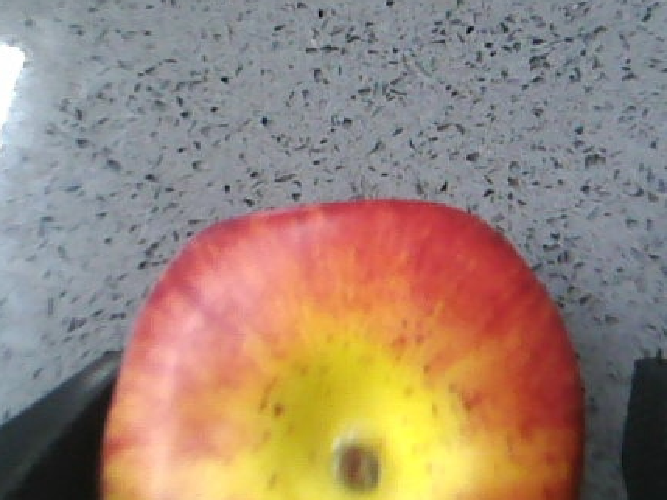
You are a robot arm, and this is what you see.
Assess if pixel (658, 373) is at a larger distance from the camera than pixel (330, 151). no
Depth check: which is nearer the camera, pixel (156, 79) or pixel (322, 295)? pixel (322, 295)
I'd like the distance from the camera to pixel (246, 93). around 167mm
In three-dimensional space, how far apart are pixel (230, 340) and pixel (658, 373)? around 59mm
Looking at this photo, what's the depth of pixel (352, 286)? around 98mm
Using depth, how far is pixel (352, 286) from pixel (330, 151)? around 72mm
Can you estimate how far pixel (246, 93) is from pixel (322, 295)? around 81mm
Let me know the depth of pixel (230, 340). around 97mm
